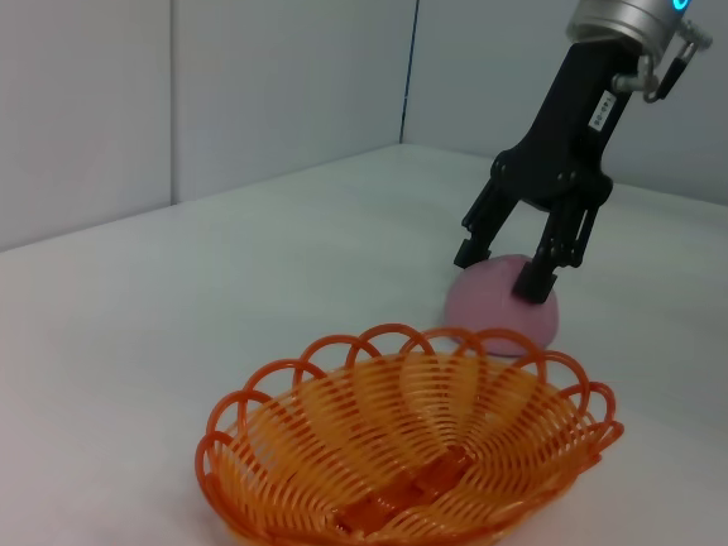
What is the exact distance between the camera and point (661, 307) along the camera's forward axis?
494mm

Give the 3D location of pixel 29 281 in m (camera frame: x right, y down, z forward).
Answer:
(-0.195, 0.005, 0.450)

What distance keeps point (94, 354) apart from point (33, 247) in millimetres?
156

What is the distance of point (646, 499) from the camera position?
12.13 inches

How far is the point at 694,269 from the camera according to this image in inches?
22.31

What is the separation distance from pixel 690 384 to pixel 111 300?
1.034 ft

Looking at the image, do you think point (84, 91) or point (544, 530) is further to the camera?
point (84, 91)

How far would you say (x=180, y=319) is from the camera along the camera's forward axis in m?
0.421

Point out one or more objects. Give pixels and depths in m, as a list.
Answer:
- peach [492,307]: 0.403 m

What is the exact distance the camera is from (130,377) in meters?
0.360

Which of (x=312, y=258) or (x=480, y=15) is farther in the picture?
(x=480, y=15)

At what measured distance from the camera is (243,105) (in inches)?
24.81

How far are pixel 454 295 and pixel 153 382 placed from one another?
0.167m

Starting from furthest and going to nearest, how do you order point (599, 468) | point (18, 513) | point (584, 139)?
point (584, 139) → point (599, 468) → point (18, 513)

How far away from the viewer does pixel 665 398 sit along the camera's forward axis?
0.384 meters

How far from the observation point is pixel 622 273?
548 mm

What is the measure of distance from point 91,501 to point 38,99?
0.942ft

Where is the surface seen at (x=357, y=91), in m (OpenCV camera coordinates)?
(-0.007, -0.181, 0.773)
